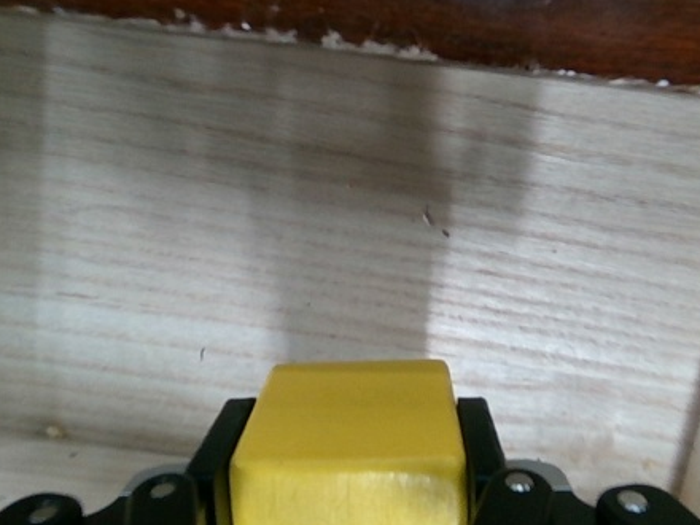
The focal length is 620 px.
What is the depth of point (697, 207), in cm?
20.7
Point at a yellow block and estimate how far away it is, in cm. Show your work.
Position in the image: (349, 470)
Endpoints: (231, 471), (465, 471)
Apparent size = 465 - 231 = 234 px
True size: about 4.8 cm
Distance = focal length * true size / apparent size = 620 * 4.8 / 234 = 12.7 cm
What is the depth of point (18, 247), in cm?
21.2
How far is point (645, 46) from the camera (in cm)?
11.2
